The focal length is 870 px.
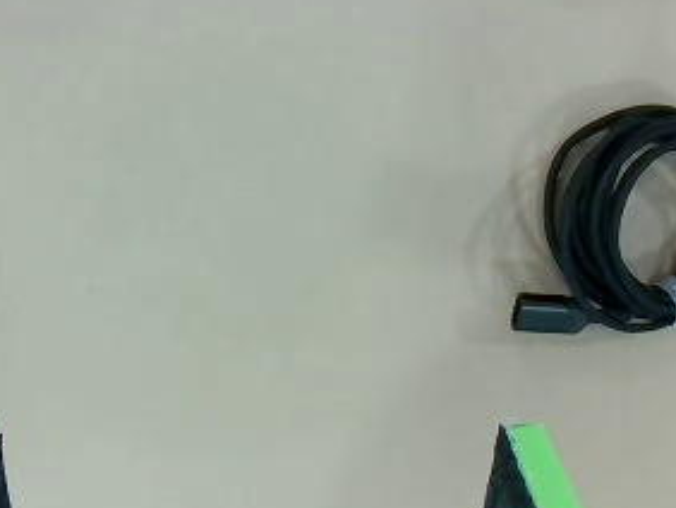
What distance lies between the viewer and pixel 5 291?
371 millimetres

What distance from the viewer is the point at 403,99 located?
15.26 inches

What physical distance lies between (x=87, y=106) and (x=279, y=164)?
9.0 centimetres

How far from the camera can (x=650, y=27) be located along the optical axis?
400 mm

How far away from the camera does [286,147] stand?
383mm

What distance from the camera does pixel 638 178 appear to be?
0.40 meters

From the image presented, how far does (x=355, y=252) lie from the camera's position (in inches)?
15.25

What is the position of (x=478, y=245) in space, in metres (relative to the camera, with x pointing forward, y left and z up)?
(0.393, -0.064, 0.004)

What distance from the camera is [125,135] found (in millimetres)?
375

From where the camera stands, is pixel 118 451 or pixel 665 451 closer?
pixel 118 451

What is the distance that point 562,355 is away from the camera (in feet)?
1.31

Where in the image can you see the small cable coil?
(576, 221)

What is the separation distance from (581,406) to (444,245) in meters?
0.10

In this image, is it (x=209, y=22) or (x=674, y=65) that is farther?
(x=674, y=65)

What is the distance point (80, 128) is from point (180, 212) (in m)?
0.06

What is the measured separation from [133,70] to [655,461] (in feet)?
1.03

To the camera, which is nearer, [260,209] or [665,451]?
[260,209]

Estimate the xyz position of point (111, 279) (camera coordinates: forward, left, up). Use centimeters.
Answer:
(37.6, 10.0, -1.2)
